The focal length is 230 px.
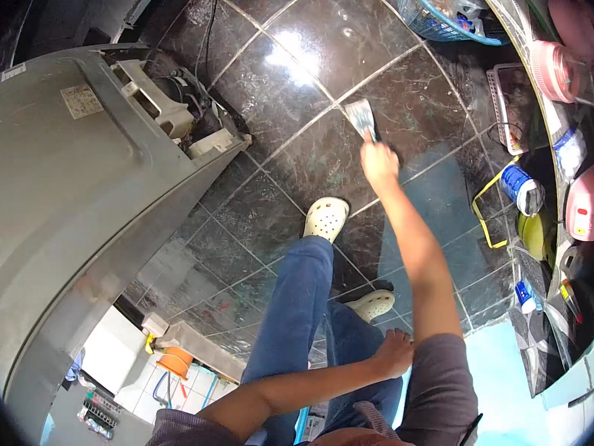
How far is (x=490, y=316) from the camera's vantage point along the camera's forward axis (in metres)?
0.860

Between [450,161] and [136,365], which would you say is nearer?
[450,161]

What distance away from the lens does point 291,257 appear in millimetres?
636

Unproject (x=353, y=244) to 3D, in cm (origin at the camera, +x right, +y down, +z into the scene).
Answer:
(19.8, 7.6, 78.7)

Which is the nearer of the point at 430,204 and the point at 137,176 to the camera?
the point at 137,176

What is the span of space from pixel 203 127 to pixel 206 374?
246.4 centimetres

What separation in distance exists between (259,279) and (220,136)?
653 mm

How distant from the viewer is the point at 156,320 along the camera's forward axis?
1609 millimetres

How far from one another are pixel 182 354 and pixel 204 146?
189.2 centimetres

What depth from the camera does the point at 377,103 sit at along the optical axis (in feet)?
1.686

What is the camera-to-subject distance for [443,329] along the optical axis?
24.7 centimetres

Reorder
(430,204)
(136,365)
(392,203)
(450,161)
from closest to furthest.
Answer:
(392,203) → (450,161) → (430,204) → (136,365)

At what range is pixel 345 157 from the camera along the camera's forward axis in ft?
2.043

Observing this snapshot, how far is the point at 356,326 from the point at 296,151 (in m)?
0.600

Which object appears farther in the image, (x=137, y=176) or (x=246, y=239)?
(x=246, y=239)

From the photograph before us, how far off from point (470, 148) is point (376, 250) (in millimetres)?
474

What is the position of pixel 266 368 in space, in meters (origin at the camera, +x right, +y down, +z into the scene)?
(-0.060, 0.274, 0.366)

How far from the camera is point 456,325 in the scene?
0.245 m

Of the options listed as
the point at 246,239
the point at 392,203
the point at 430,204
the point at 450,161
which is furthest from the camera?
the point at 246,239

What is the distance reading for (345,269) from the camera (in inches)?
35.01

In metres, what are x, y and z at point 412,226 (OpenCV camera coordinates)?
(0.197, 0.006, 0.355)

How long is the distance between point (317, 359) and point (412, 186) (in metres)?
1.334

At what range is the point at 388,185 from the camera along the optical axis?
436 millimetres
